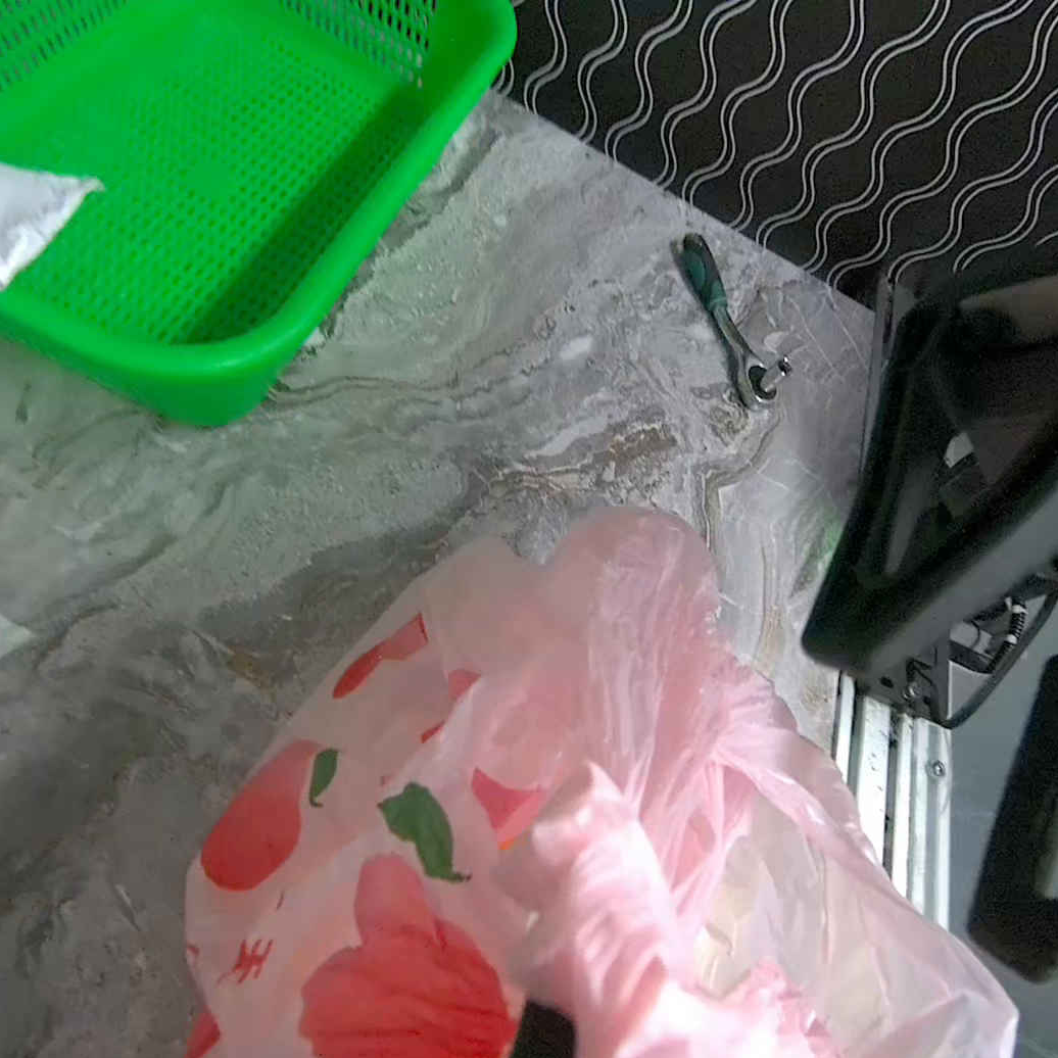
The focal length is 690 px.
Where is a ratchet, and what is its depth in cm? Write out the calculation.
Location: (732, 320)
Endpoints: (698, 234), (771, 401)
Size in the image = sqrt((771 - 698)^2 + (401 - 234)^2) = 182 px
Actual size ≈ 14.4 cm
Depth = focal length * actual size / size in the image = 690 * 14.4 / 182 = 54.6 cm
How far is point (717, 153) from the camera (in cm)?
61.6
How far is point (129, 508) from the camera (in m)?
0.351
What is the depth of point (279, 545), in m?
0.369
